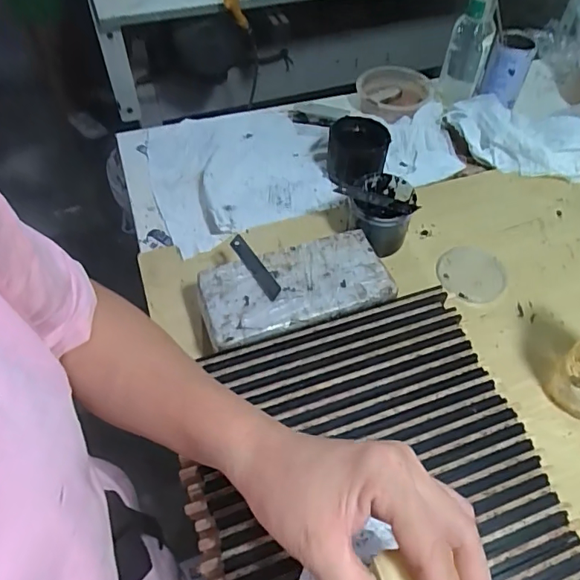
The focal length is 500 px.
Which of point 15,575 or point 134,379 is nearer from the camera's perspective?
point 15,575

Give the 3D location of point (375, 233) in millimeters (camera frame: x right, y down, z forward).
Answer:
(104, -69, 609)

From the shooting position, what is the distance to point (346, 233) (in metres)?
0.589

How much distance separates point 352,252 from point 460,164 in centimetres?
31.6

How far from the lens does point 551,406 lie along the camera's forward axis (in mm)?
539

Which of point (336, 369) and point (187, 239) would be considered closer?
point (336, 369)

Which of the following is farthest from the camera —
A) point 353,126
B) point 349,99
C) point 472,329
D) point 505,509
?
point 349,99

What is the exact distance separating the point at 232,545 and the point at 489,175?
0.620m

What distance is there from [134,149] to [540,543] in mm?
715

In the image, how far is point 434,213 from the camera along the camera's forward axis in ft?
2.288

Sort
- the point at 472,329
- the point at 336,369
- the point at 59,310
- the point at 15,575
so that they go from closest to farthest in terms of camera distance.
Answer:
the point at 15,575
the point at 59,310
the point at 336,369
the point at 472,329

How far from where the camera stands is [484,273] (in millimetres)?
633

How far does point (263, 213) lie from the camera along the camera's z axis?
0.717 meters

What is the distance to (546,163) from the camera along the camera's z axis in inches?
28.69

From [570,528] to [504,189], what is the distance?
0.473 metres

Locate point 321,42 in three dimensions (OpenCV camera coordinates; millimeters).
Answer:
(96, -750, 1521)

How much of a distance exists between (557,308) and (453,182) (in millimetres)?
243

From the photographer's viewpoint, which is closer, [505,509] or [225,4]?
[505,509]

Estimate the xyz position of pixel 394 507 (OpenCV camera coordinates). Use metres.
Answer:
(0.049, 0.101, 0.234)

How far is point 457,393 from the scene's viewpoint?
0.486 meters

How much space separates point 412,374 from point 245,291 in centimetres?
19.1

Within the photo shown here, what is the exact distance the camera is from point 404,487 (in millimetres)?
237

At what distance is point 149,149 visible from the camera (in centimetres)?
77.6
